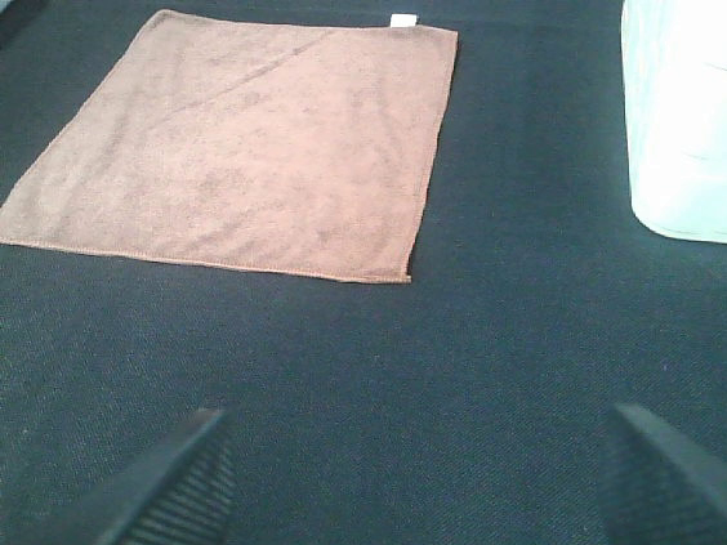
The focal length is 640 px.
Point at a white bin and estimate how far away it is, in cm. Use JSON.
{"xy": [726, 74], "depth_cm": 36.1}
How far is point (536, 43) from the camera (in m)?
0.618
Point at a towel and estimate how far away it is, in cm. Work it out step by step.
Location: (245, 147)
Endpoints: (71, 121), (433, 158)
Size in pixels = √((433 - 71)² + (158 - 121)²) = 364 px
Real size ≈ 31.8 cm
Distance from the camera = focal length × real size / size in pixels = 640 × 31.8 / 364 = 55.9 cm
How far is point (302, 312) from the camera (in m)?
0.432
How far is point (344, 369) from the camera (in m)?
0.403
